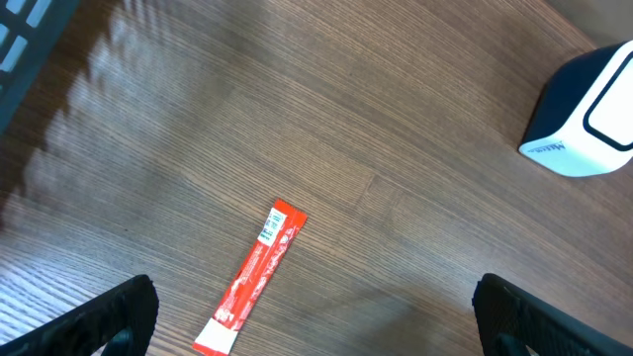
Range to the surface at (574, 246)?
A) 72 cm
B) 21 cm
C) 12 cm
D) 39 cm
D
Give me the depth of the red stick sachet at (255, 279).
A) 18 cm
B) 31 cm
B
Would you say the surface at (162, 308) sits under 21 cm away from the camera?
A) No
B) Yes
A
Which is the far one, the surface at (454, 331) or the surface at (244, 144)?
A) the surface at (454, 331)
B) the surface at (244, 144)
A
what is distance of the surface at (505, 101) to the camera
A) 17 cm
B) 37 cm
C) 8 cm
B
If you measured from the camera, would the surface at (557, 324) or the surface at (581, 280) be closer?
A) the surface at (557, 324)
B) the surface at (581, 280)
A
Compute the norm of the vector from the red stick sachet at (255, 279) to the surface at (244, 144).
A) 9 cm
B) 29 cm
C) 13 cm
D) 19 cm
C
